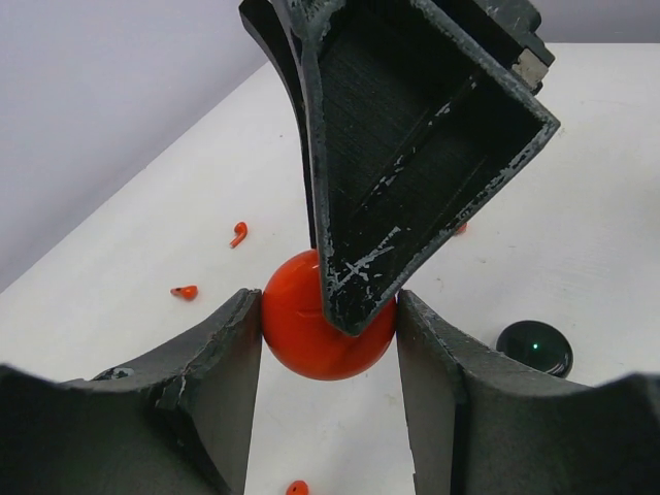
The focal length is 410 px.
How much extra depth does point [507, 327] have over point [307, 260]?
16.2 centimeters
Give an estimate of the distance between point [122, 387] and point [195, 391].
1.9 centimeters
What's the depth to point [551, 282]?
32.8 centimeters
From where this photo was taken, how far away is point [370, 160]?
10.9 centimeters
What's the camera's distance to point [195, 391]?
7.8 centimeters
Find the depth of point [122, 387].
6.1 centimeters
